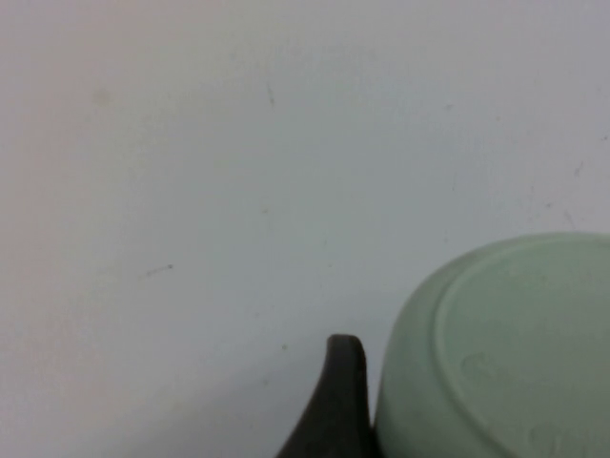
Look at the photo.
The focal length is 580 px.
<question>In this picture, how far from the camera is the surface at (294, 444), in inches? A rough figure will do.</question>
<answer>3 in</answer>
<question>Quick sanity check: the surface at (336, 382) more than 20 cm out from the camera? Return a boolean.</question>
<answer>false</answer>
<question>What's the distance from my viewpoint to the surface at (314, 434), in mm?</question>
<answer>77 mm</answer>
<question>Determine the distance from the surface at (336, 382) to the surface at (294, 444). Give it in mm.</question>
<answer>18 mm</answer>
